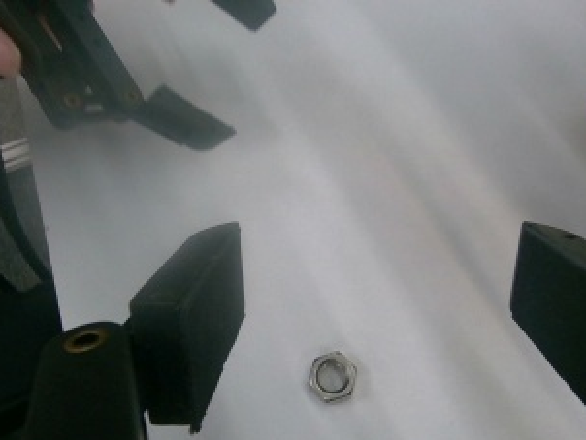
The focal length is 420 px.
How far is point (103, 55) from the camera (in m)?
0.17
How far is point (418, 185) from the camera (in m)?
0.25
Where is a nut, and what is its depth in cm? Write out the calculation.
Position in the image: (332, 378)
Opposite edges: (315, 359), (350, 395)
Span in the image = √((350 − 315)² + (395 − 359)²) = 50 px
Real span ≈ 2.3 cm
Distance from the camera = focal length × real span / span in the image = 420 × 2.3 / 50 = 19.3 cm
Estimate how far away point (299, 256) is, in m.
0.23
